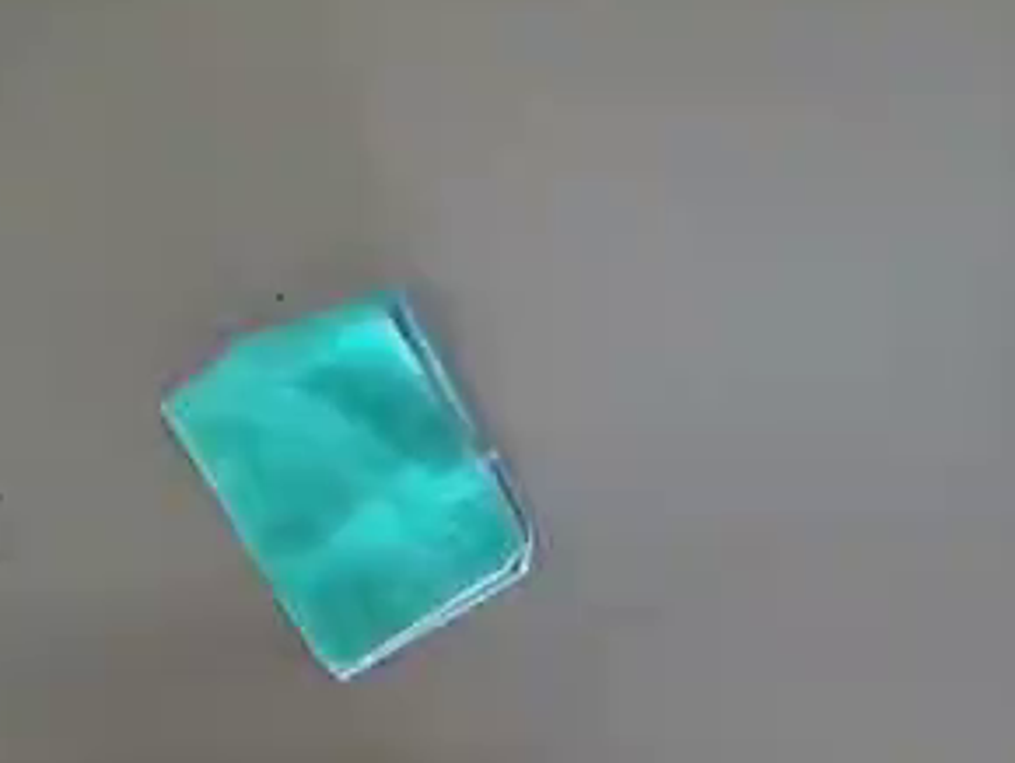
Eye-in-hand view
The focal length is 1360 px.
**The folded green cloth width? In centimeters, please. Just the number.**
11.6

**The folded green cloth is how far from the camera? In centimeters, please. Just the number.**
59.5

